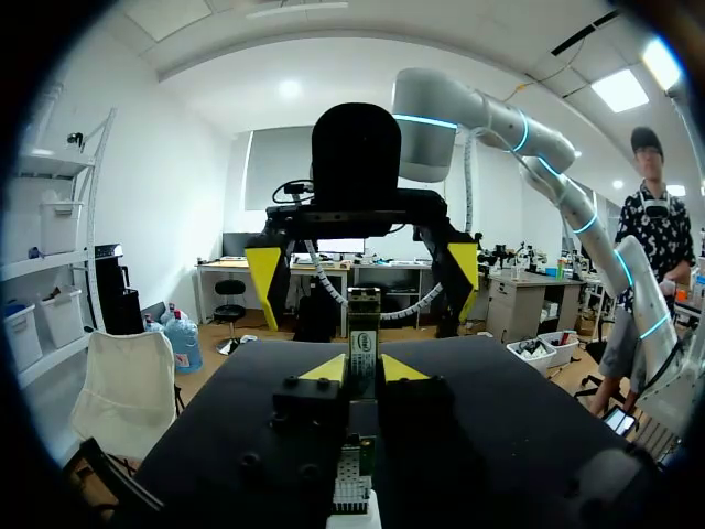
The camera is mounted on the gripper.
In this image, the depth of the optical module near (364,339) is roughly ten centimetres.
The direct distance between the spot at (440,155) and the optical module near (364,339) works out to twenty-eight centimetres.
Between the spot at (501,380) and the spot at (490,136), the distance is forty-five centimetres.
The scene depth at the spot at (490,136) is twenty-eight centimetres.
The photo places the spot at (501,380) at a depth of thirty-seven centimetres.
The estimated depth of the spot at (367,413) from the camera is thirty-one centimetres.
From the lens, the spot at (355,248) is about two hundred seventy-seven centimetres away.
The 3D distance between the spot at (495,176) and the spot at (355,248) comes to two hundred twenty-one centimetres.
